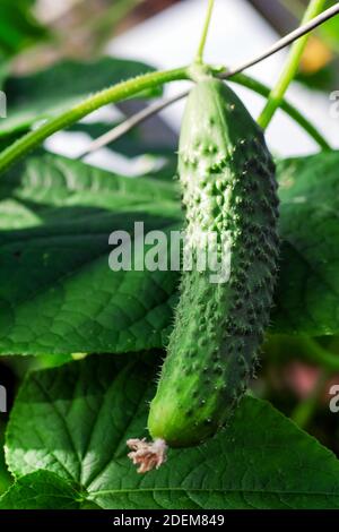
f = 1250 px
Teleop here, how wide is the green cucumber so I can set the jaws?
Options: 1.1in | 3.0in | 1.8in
1.1in
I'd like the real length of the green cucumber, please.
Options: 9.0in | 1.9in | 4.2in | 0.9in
4.2in
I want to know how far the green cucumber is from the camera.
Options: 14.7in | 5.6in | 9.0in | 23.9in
14.7in
